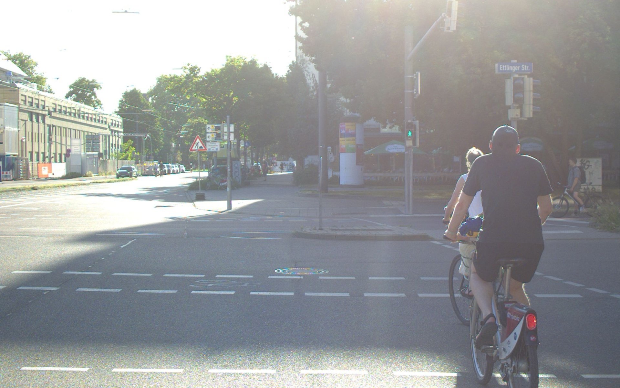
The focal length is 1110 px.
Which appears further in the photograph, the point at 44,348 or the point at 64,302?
the point at 64,302

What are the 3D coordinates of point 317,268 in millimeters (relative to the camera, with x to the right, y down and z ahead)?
(149, 1151, 16392)

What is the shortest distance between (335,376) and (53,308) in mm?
4464

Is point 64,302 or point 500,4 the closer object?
point 64,302

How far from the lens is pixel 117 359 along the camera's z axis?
29.1 ft

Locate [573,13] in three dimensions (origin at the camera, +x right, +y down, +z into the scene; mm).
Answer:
(9374, -6197, 39030)

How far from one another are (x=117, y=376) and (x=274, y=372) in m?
1.16

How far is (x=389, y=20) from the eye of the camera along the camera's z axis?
139ft

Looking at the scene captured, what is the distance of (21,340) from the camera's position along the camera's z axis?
9554 millimetres

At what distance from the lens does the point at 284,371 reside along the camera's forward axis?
27.2ft

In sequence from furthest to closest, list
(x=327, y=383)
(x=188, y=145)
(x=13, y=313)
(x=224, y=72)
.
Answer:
(x=224, y=72) > (x=188, y=145) > (x=13, y=313) > (x=327, y=383)

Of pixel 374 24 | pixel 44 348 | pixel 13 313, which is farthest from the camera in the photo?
pixel 374 24

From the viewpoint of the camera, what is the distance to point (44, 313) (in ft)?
36.9

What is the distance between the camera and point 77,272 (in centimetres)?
1520

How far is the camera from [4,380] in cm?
787

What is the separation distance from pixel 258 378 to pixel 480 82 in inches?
1345

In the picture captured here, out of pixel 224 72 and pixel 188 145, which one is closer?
pixel 188 145

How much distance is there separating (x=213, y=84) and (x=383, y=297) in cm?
6100

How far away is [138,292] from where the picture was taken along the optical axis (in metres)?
13.2

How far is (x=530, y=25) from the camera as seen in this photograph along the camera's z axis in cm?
3956

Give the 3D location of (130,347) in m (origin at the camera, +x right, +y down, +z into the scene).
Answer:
(-1.51, 1.33, 9.41)

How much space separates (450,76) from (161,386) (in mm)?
34438

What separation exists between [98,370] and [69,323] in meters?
2.34
